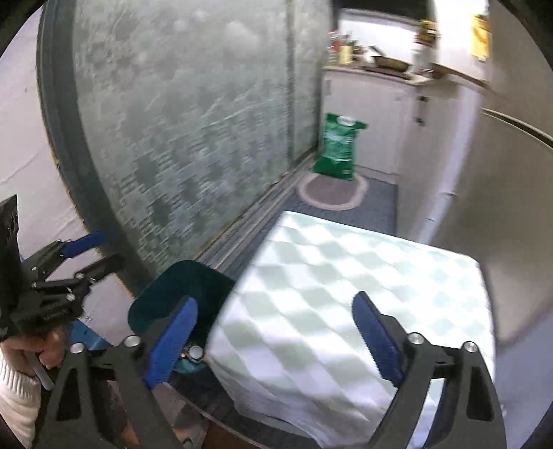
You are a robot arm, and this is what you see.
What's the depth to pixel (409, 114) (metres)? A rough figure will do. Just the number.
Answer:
1.01
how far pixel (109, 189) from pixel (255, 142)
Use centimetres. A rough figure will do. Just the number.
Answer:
57
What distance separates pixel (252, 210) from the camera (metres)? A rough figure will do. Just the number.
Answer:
0.91
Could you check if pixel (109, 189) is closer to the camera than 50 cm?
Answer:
yes
